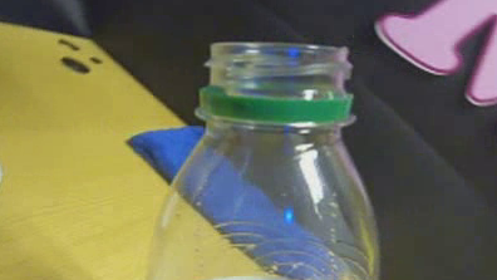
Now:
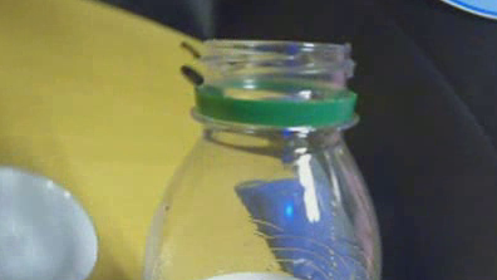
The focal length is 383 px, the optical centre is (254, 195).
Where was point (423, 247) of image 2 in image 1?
hidden
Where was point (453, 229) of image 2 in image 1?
hidden
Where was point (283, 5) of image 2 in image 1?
out of view
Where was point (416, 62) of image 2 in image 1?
[252, 11]
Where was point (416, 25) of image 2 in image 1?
out of view
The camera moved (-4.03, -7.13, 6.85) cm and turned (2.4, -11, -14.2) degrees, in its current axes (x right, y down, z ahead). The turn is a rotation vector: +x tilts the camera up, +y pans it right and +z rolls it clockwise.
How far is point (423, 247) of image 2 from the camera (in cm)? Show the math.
In image 1: hidden, so can't triangulate
Estimated depth ≈ 46.1 cm
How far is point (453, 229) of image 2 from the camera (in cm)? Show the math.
In image 1: hidden, so can't triangulate
Estimated depth ≈ 42.8 cm
